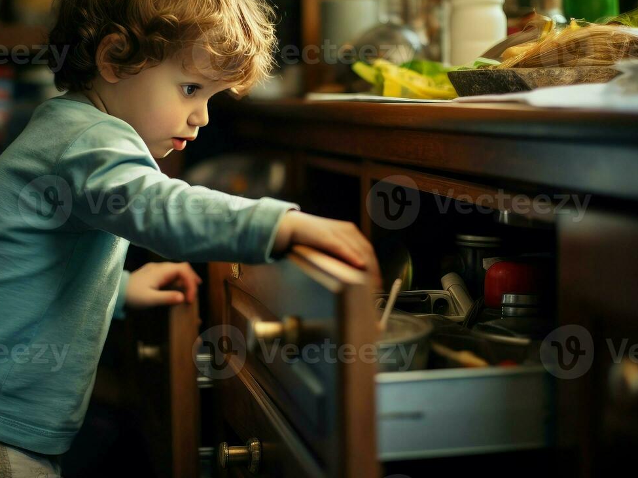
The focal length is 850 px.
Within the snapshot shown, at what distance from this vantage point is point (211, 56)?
101 centimetres

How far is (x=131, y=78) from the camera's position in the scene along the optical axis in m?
1.02

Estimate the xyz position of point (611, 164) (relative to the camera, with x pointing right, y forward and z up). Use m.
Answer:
(0.20, 0.59, 0.05)

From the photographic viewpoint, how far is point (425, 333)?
72cm

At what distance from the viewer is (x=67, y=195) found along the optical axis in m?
0.90

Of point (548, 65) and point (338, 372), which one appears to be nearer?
point (338, 372)

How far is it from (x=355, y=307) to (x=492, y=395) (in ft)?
0.53

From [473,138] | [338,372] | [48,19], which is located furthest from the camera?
[48,19]

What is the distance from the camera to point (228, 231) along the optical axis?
2.39 ft

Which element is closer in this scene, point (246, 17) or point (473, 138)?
point (473, 138)

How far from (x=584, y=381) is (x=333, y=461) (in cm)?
20

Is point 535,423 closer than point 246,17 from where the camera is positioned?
Yes

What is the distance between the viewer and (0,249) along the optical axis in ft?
3.15

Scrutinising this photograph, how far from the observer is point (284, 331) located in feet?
2.21

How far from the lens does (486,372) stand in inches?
25.6

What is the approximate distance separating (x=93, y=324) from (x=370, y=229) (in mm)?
393

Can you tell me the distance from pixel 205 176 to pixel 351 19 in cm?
46

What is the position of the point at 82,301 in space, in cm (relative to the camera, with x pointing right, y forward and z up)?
(-29, 102, -8)

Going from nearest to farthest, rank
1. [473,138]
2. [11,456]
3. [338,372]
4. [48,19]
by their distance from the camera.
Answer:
[338,372] → [473,138] → [11,456] → [48,19]

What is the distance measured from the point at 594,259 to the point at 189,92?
583mm

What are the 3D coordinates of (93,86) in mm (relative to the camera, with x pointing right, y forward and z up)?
(-288, 1064, 195)

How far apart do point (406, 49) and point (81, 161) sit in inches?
30.9

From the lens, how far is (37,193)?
95 cm
